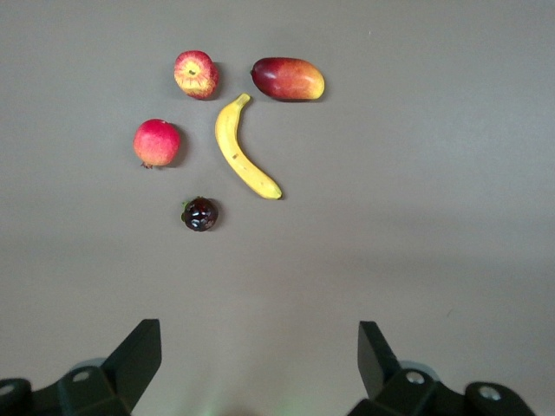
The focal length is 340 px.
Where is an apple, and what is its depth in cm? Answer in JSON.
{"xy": [195, 71], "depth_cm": 53.5}
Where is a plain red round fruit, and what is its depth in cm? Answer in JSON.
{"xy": [157, 142], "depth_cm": 54.9}
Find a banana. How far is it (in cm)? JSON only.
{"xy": [255, 178], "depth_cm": 58.0}
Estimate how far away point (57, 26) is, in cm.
59.5
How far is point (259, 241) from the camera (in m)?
0.633
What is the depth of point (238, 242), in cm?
63.5
